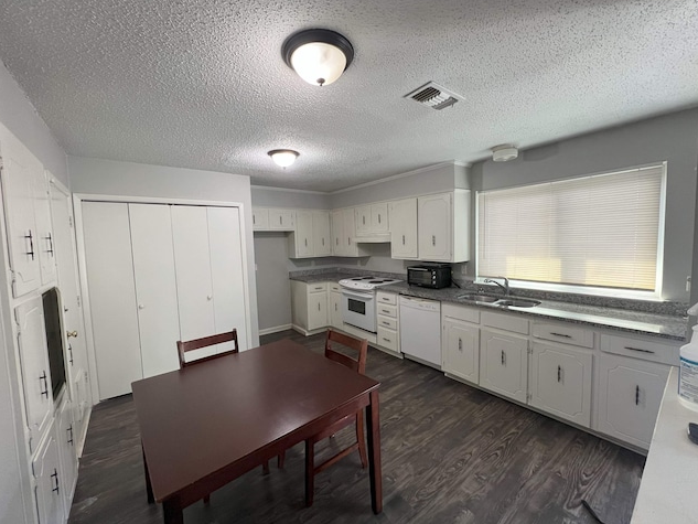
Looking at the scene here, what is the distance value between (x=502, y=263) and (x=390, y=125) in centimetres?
213

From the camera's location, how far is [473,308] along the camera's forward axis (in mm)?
2854

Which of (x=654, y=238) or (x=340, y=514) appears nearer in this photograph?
(x=340, y=514)

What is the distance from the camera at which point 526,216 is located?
3.09m

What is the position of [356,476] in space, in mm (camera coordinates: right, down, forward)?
(51, 1425, 1914)

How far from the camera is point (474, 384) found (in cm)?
294

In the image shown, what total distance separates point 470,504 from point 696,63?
2.67 meters

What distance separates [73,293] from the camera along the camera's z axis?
7.86 ft

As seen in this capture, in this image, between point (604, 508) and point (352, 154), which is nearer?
point (604, 508)

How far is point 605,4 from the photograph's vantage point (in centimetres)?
109

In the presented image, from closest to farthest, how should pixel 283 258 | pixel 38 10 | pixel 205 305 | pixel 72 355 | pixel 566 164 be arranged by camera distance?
pixel 38 10
pixel 72 355
pixel 566 164
pixel 205 305
pixel 283 258

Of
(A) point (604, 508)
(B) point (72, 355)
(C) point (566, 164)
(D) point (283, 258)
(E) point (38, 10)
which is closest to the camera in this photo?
(E) point (38, 10)

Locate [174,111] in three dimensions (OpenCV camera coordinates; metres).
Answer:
(-1.13, -0.97, 1.85)

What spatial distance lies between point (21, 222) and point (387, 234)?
359cm

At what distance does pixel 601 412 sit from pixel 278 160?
3.31m

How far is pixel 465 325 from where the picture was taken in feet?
9.65

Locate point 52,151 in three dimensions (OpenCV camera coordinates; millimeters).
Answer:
(-2222, -826, 2134)

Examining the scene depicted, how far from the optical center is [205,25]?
1.11 meters

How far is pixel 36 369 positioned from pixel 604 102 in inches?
139

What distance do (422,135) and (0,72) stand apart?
2.48 m

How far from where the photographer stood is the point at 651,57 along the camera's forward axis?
1.42 meters

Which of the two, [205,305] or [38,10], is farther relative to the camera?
[205,305]

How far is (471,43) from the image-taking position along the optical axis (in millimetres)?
1286
